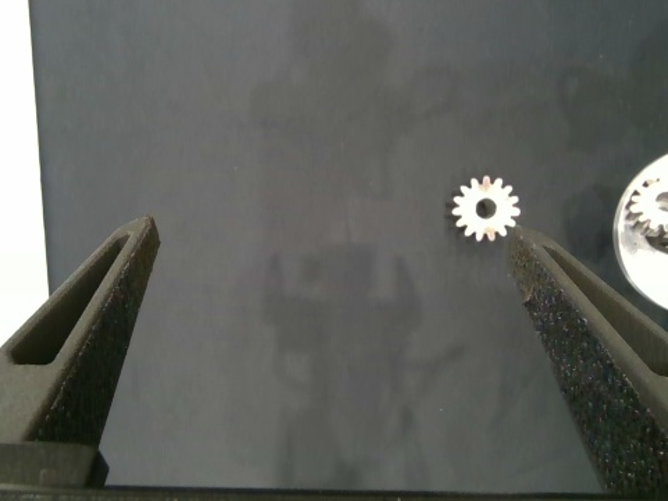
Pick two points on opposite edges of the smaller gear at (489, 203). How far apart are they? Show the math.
True size: about 4.9 cm
Edge pixels: (464, 232), (506, 185)
Size in pixels = sqrt((506 - 464)^2 + (232 - 185)^2) = 63 px
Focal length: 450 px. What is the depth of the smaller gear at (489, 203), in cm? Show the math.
Depth = focal length * true size / size in pixels = 450 * 4.9 / 63 = 35.0 cm
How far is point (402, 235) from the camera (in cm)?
38.1
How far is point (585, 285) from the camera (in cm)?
10.0
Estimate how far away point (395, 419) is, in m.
0.389
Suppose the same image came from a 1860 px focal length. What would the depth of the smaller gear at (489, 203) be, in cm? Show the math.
Depth = focal length * true size / size in pixels = 1860 * 4.9 / 63 = 144.7 cm
